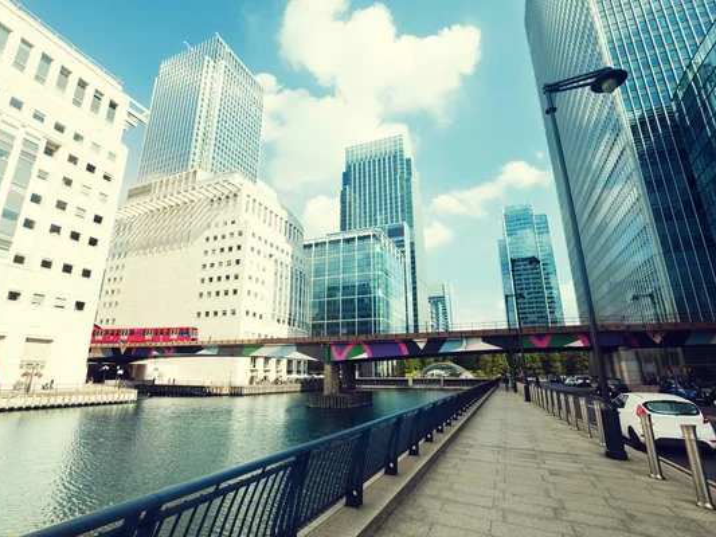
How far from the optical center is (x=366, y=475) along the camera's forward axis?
260 inches

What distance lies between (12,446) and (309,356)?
31889 millimetres

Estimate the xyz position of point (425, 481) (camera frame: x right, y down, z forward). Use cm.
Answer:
(142, 455, 766)

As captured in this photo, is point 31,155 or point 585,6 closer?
point 31,155

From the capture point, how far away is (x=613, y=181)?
70.6m

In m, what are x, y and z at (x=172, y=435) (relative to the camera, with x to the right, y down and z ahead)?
(-11.98, 10.77, 22.50)

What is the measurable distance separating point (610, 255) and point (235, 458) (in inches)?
3380

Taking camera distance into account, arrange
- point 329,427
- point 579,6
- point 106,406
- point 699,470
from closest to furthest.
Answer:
1. point 699,470
2. point 329,427
3. point 106,406
4. point 579,6

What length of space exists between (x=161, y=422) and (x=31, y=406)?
502 inches

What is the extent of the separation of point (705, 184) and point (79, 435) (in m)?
75.3

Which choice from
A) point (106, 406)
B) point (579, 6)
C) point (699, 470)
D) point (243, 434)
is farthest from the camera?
point (579, 6)

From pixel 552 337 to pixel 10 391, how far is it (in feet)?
174

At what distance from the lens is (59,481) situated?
13.2 metres

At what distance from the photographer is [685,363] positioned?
174 ft

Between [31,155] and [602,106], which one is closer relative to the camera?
[31,155]

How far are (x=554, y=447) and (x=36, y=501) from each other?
16907 mm

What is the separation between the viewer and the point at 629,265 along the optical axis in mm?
67575

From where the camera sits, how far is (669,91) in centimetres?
6133

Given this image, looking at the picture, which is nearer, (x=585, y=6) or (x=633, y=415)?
(x=633, y=415)

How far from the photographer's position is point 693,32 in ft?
207

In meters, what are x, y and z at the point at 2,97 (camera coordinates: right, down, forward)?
(-37.01, -17.77, 35.69)

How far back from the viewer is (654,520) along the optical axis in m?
5.80

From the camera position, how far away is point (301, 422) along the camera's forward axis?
31.5m
